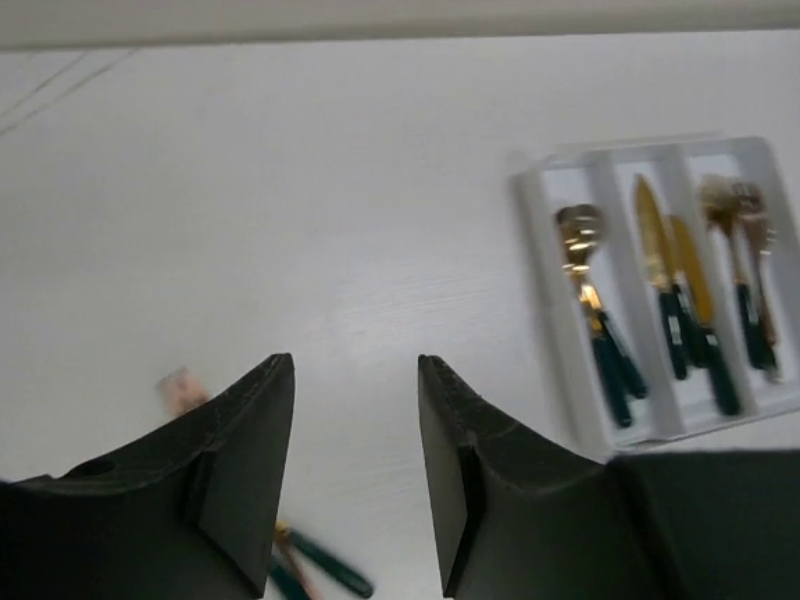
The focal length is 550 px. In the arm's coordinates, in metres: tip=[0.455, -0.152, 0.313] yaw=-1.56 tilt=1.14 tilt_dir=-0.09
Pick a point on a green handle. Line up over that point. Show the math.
Green handle: at (343, 572)
Going straight down, the gripper lands at: (289, 415)
Offset right in the picture ≈ 0.044 m
Offset up in the picture ≈ -0.117 m
Picture right, in the arm's axes = (cos(yaw), sin(yaw)) = (cos(-1.56), sin(-1.56)) = (0.011, -1.000)
Picture up, in the arm's axes = (-sin(yaw), cos(yaw)) = (1.000, 0.011)
Move = offset right × picture right + offset up × picture up = 0.044 × (0.011, -1.000) + (-0.117) × (1.000, 0.011) = (-0.117, -0.045) m
New position = tip + move = (0.455, -0.152) + (-0.117, -0.045) = (0.338, -0.197) m
Distance to move = √((-0.117)² + (-0.045)²) = 0.125 m
Already lined up (within 0.02 m)? 0.125 ≥ 0.02, so no
